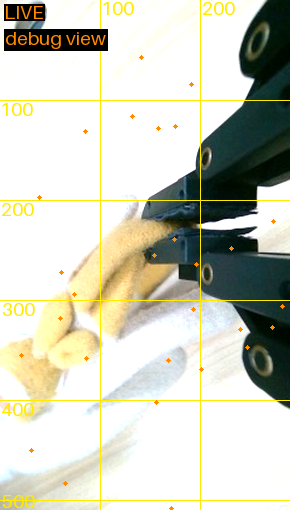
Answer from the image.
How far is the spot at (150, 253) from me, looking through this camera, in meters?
~0.099 metres
